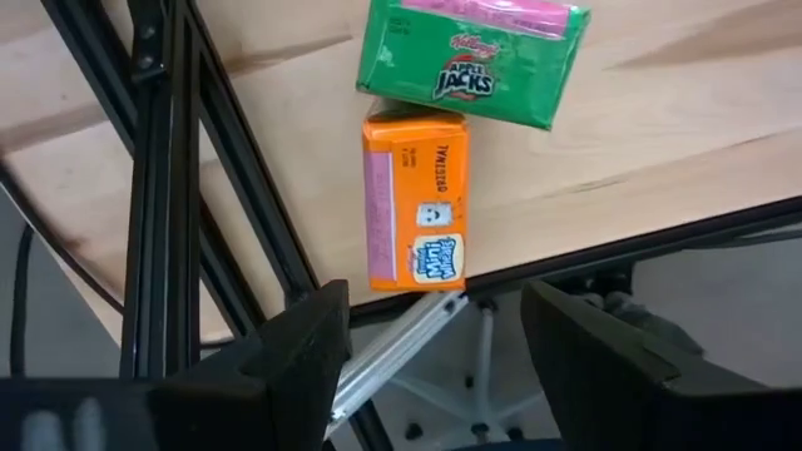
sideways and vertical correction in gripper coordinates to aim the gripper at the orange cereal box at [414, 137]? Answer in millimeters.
7 mm to the left and 36 mm up

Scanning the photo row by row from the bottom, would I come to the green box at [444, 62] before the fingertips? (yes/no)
no

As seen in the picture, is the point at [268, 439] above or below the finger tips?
below

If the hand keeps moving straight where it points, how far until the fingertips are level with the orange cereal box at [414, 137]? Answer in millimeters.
~54 mm

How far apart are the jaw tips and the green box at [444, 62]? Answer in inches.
~3.2 in

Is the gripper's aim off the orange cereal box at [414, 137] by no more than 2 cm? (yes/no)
no

